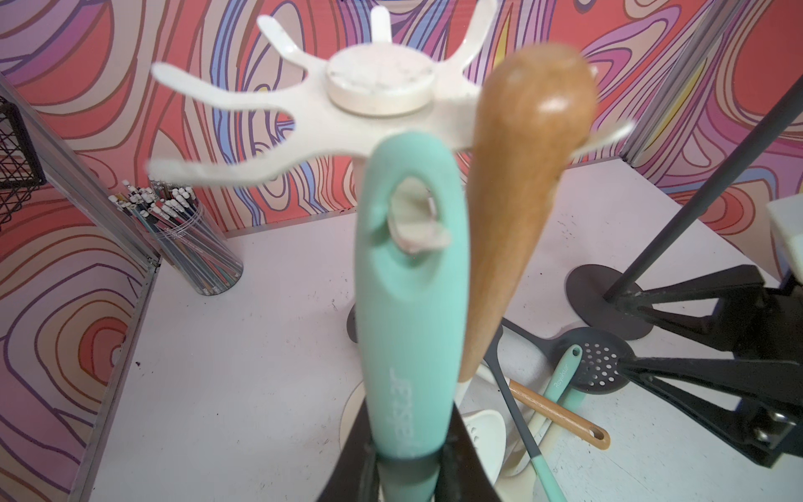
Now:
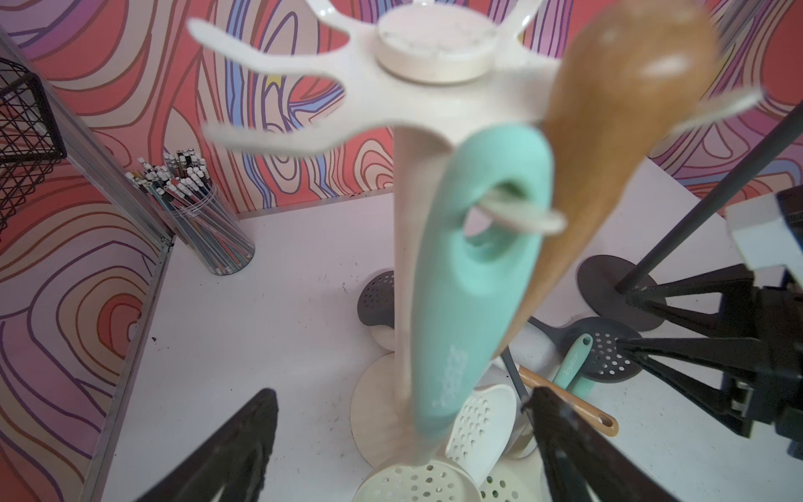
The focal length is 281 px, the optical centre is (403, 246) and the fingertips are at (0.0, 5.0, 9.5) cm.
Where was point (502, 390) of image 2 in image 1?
[488, 416]
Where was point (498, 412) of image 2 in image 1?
[487, 440]
